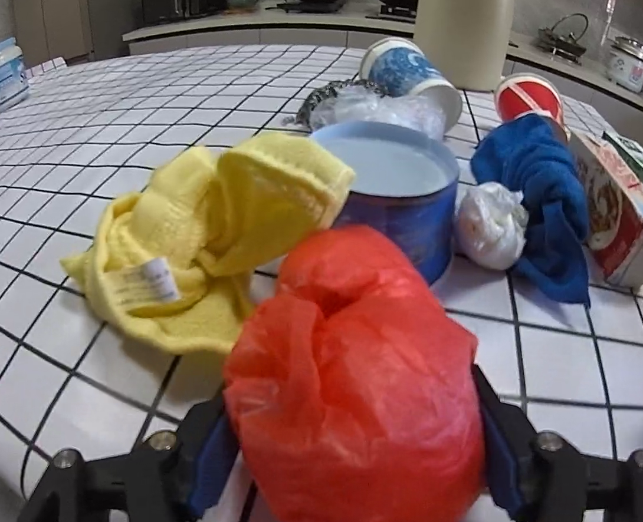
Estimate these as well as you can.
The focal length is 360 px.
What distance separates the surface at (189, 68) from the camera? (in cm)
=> Around 46.1 cm
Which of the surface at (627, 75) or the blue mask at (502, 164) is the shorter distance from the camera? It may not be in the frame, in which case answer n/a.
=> n/a
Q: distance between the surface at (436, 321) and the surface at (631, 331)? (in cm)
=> Around 14.3 cm
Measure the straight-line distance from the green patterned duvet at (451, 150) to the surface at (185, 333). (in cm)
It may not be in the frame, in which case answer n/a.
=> n/a
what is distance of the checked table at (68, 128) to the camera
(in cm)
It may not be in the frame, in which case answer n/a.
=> Around 32.7 cm
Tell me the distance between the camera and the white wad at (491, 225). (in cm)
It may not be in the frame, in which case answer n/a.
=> Around 14.6 cm
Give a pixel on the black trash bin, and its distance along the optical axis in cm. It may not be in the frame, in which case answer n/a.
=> n/a
